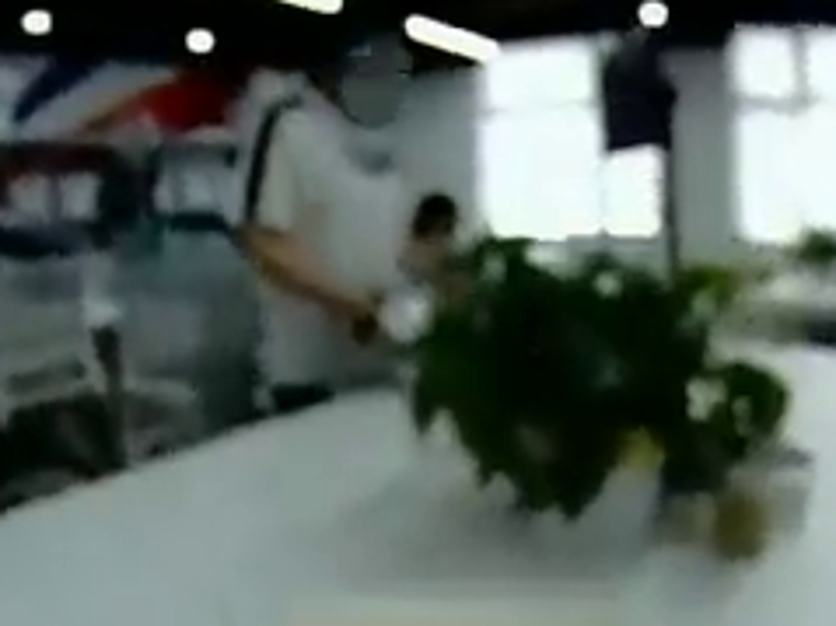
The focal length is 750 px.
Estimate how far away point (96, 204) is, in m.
5.07
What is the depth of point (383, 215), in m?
1.47
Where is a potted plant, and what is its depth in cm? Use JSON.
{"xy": [578, 372], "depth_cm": 59.4}
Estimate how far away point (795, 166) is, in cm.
467.4
